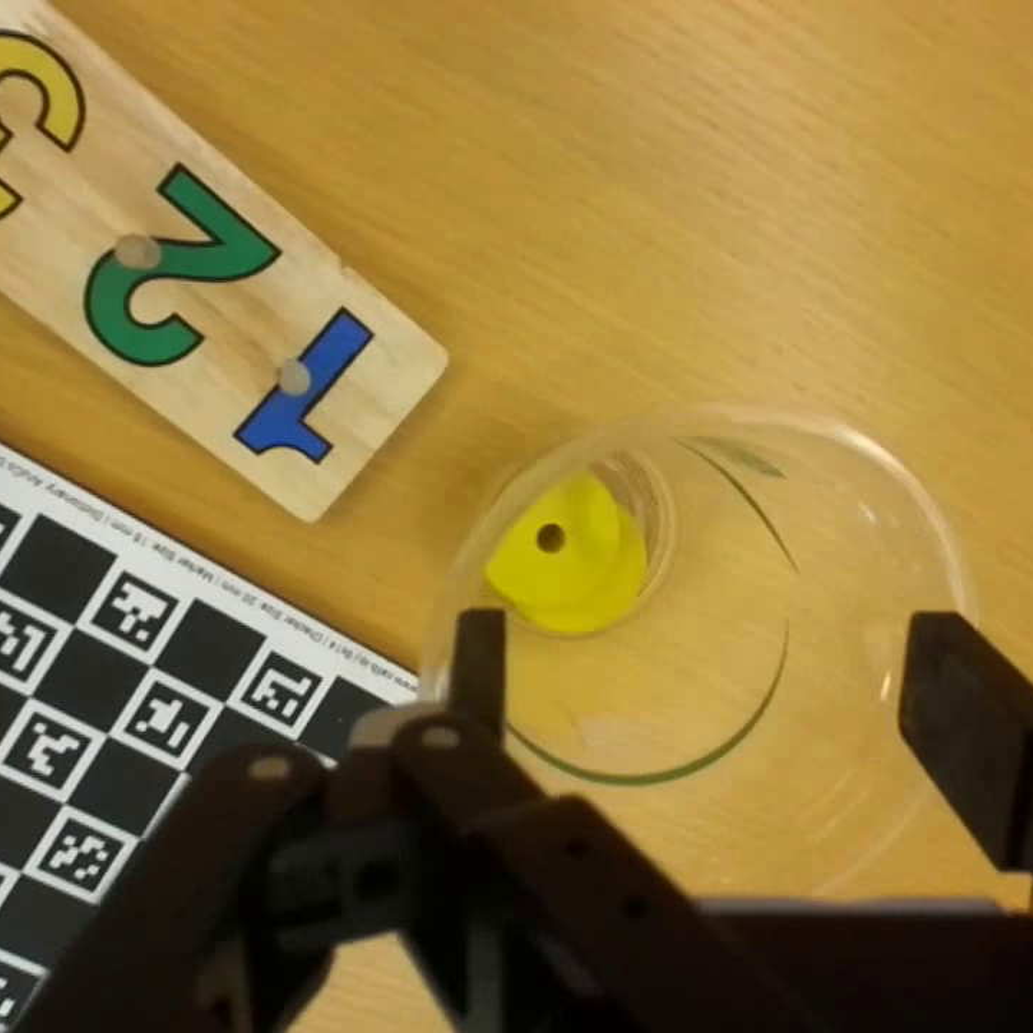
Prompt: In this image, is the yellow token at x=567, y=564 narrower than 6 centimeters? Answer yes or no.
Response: yes

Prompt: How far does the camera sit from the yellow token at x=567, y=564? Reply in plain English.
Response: Depth: 26.9 centimeters.

